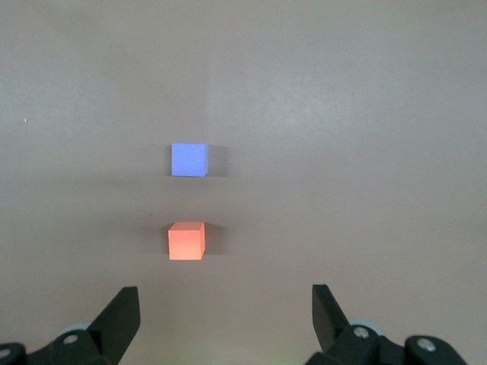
fingers to the orange block at (186, 239) forward along the approach axis (centimetres): 40
TCP lateral offset to the orange block at (186, 239) (centimetres): left 10
